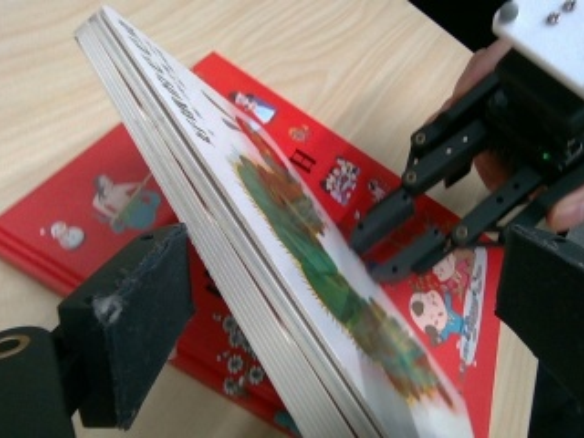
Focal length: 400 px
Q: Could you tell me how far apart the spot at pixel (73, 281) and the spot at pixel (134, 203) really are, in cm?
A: 4 centimeters
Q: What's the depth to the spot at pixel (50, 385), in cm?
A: 5 centimeters
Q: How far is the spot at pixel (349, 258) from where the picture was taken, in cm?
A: 19 centimeters
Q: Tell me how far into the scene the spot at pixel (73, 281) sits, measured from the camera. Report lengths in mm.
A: 163 millimeters
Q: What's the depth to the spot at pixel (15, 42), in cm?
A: 23 centimeters
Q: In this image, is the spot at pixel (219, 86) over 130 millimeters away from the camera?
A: Yes
